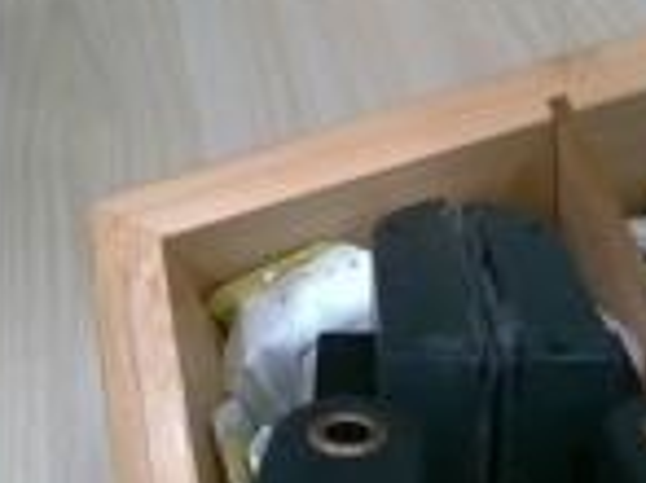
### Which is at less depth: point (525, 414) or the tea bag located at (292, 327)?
point (525, 414)

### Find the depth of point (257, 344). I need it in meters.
0.164m

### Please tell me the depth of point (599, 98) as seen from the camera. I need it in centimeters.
15.0cm

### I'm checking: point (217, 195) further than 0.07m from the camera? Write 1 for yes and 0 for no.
1

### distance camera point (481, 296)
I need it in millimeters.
91mm

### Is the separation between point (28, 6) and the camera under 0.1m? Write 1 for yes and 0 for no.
0

